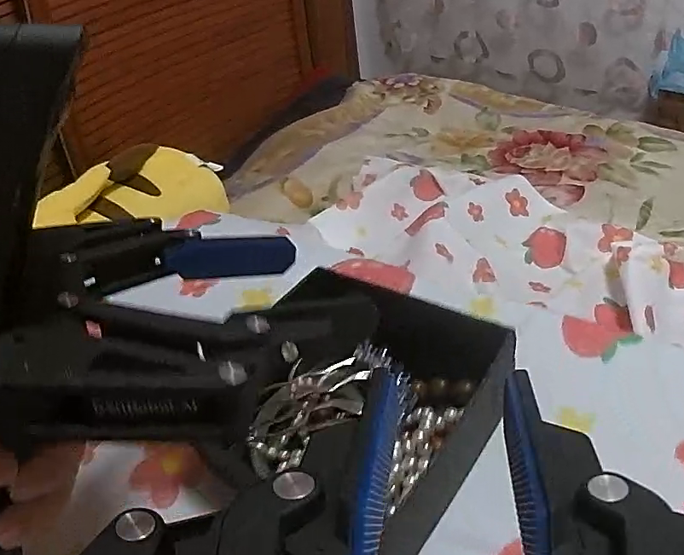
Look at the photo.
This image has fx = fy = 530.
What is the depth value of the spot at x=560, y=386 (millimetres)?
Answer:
It's 278 mm away.
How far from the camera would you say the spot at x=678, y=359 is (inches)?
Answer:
10.6 in.
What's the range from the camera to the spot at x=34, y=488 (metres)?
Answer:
0.156 m from the camera.
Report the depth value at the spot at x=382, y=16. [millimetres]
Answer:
I'd say 2186 mm.
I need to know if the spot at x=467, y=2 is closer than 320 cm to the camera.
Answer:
Yes
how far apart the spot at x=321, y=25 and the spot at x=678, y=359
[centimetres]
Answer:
Around 133.3 cm, point to point.
